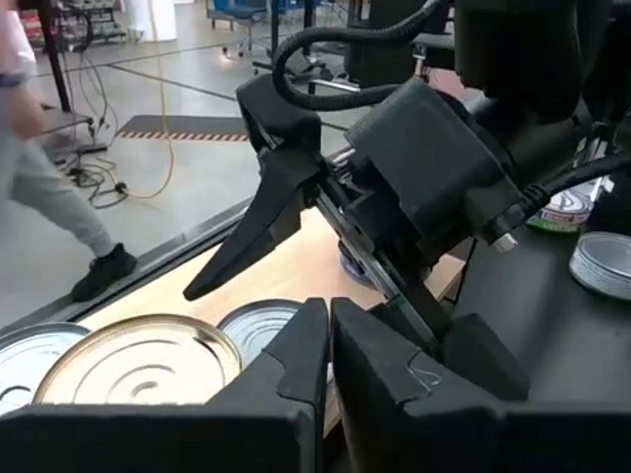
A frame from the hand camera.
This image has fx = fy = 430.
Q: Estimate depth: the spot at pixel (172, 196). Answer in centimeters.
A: 223.4
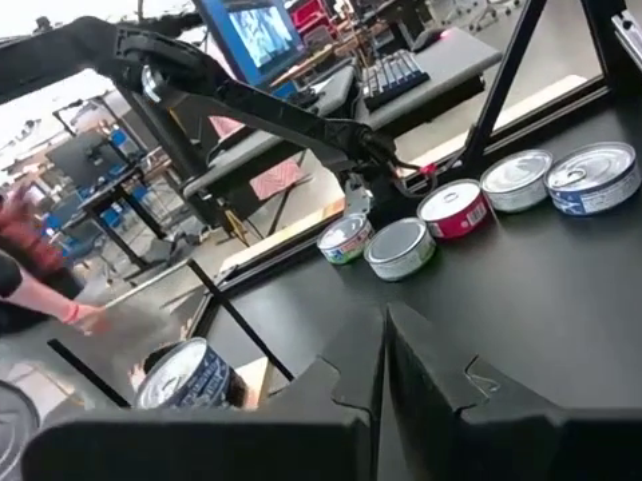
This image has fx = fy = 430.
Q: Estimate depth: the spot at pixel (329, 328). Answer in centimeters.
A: 52.2
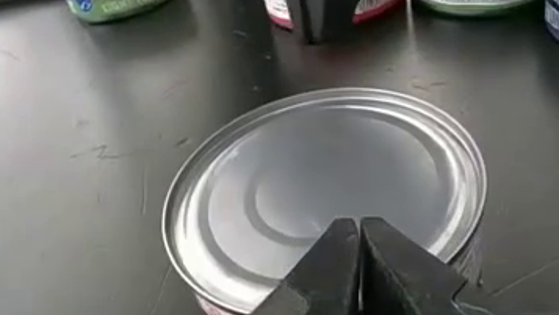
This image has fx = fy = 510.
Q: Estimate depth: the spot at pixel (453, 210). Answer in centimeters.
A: 12.0
